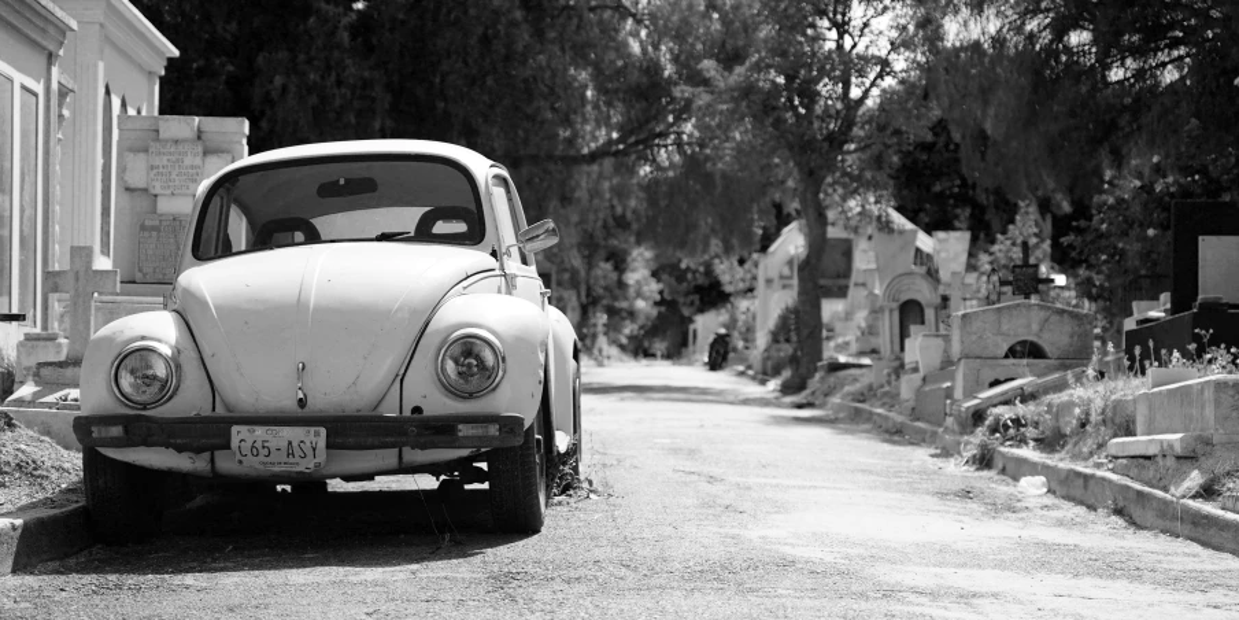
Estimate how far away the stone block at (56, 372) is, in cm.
1022.7
